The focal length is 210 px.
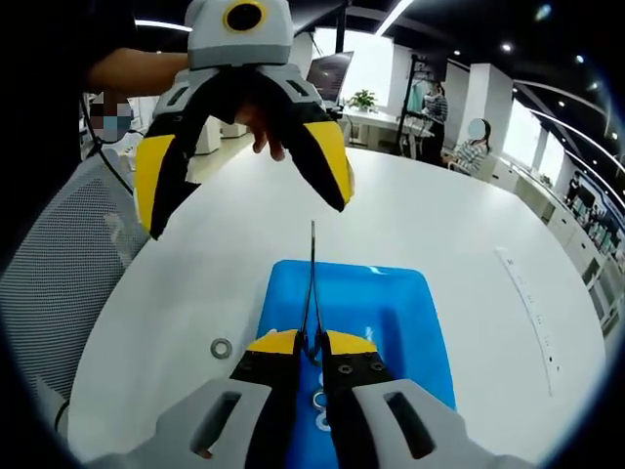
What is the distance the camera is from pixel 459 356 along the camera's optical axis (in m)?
0.140

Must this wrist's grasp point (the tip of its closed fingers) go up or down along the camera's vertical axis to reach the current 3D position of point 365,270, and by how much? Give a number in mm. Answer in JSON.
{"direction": "up", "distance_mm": 37}

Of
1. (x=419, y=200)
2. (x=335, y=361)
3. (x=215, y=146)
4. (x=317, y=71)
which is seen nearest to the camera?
(x=335, y=361)

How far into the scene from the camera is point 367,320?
0.173m

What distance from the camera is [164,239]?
9.22 inches

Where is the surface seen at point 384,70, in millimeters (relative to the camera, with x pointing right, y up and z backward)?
(1360, 3262, -2842)

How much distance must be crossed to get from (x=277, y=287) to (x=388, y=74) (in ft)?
14.686

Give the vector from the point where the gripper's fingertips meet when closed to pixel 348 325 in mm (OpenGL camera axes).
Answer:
(26, -14, -43)

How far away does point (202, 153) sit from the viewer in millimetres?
2804

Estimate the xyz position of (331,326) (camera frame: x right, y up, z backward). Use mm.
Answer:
(15, -76, -167)

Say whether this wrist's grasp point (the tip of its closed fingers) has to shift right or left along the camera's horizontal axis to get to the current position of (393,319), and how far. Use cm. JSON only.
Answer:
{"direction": "right", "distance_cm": 6.9}

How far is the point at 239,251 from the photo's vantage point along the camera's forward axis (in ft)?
0.762

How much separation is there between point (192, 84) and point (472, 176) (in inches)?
82.44

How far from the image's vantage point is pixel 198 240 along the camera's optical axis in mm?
240

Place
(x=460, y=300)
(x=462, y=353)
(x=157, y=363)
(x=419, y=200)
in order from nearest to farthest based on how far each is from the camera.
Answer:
1. (x=157, y=363)
2. (x=462, y=353)
3. (x=460, y=300)
4. (x=419, y=200)

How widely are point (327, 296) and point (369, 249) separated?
0.346ft

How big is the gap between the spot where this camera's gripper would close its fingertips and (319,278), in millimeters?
46

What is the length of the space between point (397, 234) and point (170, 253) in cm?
31.1

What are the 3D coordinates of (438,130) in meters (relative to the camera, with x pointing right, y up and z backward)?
(1.333, 1.160, -1.687)

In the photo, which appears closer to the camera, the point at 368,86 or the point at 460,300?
the point at 460,300

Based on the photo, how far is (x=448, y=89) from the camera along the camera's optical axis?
8.461 feet

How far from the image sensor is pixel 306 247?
0.812 ft

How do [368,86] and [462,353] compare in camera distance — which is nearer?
[462,353]

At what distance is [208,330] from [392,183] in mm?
435

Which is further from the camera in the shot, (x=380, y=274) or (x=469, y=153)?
(x=469, y=153)

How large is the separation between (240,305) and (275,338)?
0.098 m

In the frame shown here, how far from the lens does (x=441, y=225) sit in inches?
12.40
